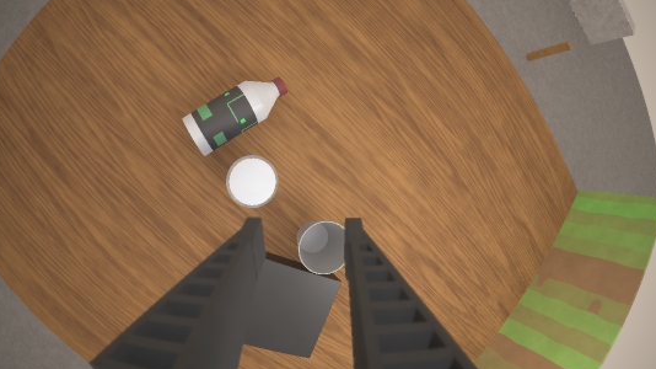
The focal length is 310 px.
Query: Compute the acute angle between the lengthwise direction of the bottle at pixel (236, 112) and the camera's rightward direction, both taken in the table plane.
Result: Approx. 31 deg.
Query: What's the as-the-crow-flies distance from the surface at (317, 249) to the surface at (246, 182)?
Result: Approx. 21.0 cm.
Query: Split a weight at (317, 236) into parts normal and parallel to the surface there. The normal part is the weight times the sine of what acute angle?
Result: Approx. 90 deg.
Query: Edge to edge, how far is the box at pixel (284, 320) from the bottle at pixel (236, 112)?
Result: Approx. 15.5 cm.
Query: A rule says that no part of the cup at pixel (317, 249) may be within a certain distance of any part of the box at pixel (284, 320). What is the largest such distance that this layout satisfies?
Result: Approx. 1.2 cm.
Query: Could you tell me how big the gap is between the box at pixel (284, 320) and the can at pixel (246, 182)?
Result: Approx. 7.5 cm.
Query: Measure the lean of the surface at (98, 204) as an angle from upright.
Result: Approx. 90 deg.
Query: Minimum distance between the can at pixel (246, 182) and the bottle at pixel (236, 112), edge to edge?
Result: Approx. 3.3 cm.
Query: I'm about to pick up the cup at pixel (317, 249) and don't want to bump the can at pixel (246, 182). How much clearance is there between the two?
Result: Approx. 7.4 cm.
